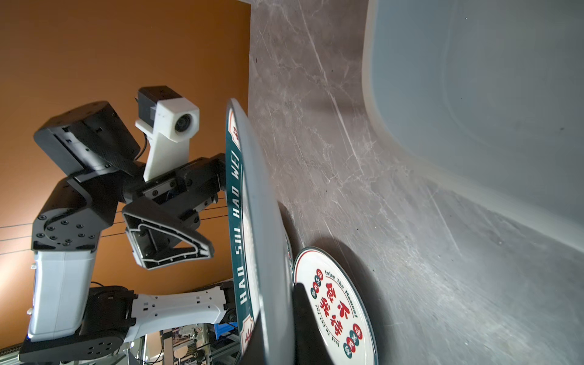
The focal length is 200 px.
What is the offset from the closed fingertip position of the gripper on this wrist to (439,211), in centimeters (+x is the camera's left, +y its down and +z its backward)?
(-14.9, -1.9, -10.2)

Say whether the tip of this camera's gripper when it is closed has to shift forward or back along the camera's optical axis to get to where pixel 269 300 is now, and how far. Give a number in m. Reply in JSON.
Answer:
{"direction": "back", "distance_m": 0.029}

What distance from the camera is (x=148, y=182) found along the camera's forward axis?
0.212 meters

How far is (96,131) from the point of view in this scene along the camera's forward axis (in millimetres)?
212

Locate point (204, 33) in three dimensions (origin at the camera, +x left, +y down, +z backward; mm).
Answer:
(227, -380, -583)

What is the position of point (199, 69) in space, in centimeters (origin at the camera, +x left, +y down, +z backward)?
(25.0, -29.4, -60.2)

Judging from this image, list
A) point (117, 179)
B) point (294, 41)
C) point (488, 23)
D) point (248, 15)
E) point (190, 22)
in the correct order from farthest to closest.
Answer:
point (248, 15), point (190, 22), point (294, 41), point (117, 179), point (488, 23)

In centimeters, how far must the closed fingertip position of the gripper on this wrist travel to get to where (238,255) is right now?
11.2

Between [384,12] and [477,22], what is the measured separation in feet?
0.257

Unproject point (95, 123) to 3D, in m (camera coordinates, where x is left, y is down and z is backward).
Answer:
(0.194, -0.051, -0.210)

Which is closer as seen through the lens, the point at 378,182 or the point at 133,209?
the point at 133,209

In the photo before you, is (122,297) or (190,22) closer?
(122,297)

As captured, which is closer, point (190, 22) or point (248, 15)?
point (190, 22)

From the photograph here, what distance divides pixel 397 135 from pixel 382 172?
123 millimetres

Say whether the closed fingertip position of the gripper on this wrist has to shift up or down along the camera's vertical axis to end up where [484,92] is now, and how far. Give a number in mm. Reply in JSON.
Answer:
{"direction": "up", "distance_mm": 110}

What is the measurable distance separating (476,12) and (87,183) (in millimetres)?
396

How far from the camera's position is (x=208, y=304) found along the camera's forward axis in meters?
0.482

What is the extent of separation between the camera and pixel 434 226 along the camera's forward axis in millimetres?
201

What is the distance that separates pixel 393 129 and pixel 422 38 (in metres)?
0.082

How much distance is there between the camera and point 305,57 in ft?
1.208

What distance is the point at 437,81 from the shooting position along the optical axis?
6.68 inches

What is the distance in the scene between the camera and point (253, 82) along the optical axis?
597 millimetres

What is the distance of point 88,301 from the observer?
36.8cm

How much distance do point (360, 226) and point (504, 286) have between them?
141 mm

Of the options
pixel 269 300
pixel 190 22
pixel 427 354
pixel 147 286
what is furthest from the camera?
pixel 147 286

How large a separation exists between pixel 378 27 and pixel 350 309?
12.79 inches

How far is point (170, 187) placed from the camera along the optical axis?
223 millimetres
